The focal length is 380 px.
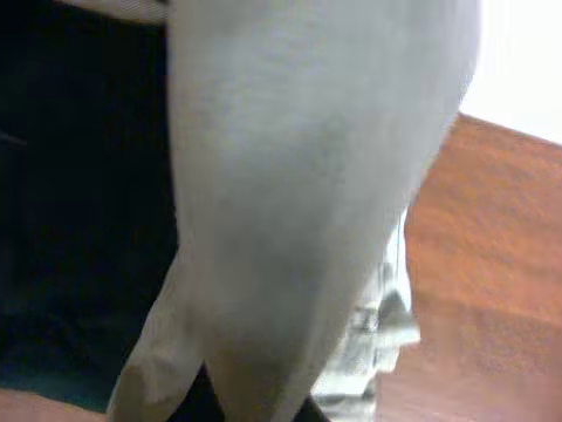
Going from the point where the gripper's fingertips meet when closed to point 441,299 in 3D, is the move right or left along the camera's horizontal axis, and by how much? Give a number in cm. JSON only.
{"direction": "right", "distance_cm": 13.1}

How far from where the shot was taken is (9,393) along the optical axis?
235 millimetres

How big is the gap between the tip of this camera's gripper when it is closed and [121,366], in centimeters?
17.5

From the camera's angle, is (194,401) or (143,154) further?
(143,154)

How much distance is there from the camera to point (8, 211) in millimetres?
228

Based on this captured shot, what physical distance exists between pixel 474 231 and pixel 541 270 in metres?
0.063

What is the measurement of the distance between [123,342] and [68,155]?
125 mm

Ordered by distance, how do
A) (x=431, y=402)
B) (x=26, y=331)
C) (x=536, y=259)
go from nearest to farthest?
(x=26, y=331)
(x=431, y=402)
(x=536, y=259)

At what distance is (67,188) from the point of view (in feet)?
0.766

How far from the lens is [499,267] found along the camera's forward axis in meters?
0.312

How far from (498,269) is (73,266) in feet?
1.028

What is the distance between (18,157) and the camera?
232mm

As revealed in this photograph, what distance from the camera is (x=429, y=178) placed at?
31.3 cm

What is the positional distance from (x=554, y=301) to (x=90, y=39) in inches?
15.72

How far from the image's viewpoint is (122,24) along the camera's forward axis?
0.822 feet

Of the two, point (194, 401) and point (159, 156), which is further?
point (159, 156)

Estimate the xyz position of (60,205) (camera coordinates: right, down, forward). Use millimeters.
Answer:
(-141, -3, 232)

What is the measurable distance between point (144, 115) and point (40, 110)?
0.069 meters

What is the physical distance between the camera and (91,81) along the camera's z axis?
24.3 cm

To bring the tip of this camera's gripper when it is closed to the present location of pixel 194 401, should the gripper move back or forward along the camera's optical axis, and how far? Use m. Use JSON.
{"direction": "back", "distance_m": 0.035}

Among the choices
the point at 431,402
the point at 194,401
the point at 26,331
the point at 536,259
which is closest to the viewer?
the point at 194,401

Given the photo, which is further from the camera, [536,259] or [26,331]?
[536,259]

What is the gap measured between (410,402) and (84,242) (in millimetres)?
255

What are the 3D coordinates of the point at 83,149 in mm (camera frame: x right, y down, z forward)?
(-128, -40, 237)

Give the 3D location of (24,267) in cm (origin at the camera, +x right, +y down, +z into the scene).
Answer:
(-16.2, 3.6, 22.6)

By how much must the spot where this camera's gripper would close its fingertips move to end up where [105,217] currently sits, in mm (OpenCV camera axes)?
(-103, -30, 139)

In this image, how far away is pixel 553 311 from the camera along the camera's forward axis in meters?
0.315
